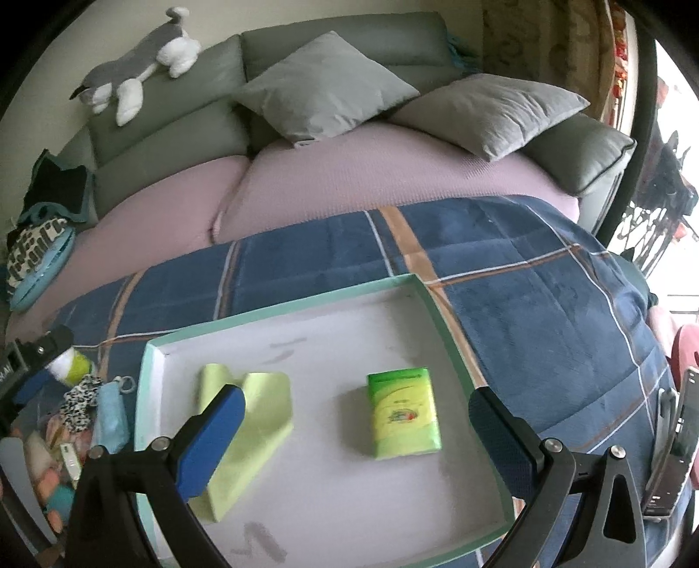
Measure how far point [249, 284] and point [344, 111] are from each other. [cm] A rough figure will do. Roughly 53cm in a straight line.
Point [371, 494] and point [331, 338]: which is further from the camera? Point [331, 338] is farther.
Using depth, how far is point [371, 494] from point [298, 432] in cm? A rough figure will do. 7cm
Quick one: depth of point [240, 252] in cm? A rough figure will do. I'd say 34cm.
Tell me how far into the scene point [249, 284] sits, measured from the camera. [cm] A rough figure will do. It's about 29cm away.
Depth to point [344, 111], please. [cm] A rough figure will do. About 54cm.
